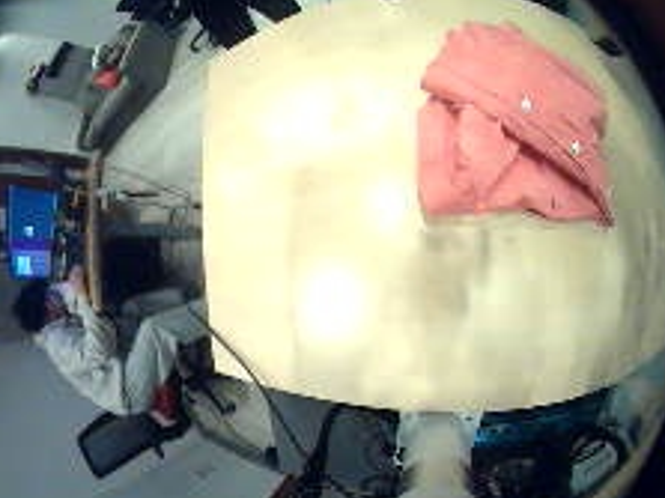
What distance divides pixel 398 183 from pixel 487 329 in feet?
0.720

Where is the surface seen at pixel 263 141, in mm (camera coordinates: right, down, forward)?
(-114, -193, 363)

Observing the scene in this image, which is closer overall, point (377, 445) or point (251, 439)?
point (377, 445)

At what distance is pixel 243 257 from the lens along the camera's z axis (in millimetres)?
370

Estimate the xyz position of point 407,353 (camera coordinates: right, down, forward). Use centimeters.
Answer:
(10.4, 13.7, 27.8)

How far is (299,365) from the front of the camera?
1.075ft

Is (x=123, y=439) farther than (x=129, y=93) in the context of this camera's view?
No

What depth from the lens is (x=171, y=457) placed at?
0.985 metres

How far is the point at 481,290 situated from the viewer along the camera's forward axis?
0.254 m

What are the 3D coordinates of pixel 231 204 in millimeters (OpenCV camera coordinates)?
(-184, -87, 383)

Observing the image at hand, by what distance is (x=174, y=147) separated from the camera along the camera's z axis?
64.04 inches

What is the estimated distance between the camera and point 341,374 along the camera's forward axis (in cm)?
30.5

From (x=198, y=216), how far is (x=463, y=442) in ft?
6.001

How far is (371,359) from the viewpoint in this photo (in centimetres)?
29.3

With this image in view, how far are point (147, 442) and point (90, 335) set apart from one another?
63.3 cm

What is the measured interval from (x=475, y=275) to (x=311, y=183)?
25.6 centimetres

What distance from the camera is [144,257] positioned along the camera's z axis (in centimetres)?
153.5

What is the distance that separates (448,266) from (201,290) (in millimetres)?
1620

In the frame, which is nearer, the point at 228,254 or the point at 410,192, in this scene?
the point at 410,192

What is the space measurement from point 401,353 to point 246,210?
1.099ft

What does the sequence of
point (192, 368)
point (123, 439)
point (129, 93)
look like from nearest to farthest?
point (123, 439) < point (192, 368) < point (129, 93)

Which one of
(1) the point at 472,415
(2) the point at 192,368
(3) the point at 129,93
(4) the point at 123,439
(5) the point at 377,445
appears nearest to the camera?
(1) the point at 472,415

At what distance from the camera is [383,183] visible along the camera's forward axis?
0.977 ft
